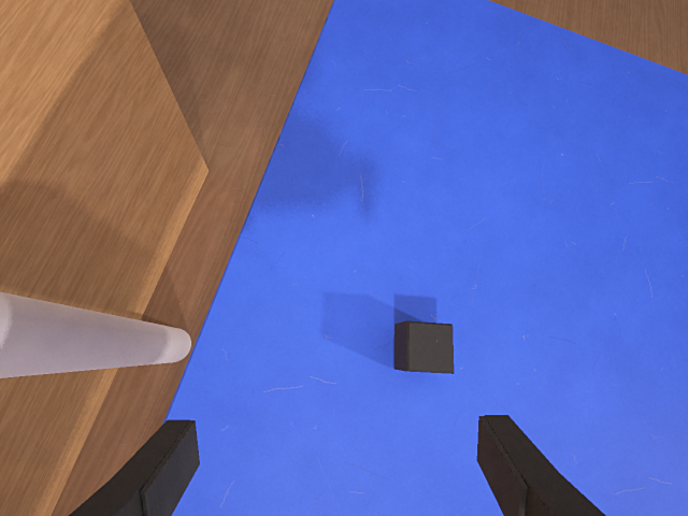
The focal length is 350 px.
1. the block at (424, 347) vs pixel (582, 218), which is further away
Pixel (582, 218).
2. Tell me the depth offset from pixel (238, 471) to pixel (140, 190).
Approx. 50.6 cm.
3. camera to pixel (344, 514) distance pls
Approx. 24.6 cm.
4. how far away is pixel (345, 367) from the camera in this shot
Approx. 27.2 cm.
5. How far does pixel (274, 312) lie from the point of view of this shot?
Approx. 27.5 cm.
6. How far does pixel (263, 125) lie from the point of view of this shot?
Approx. 114.7 cm.
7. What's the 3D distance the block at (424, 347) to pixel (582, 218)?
Approx. 22.1 cm.
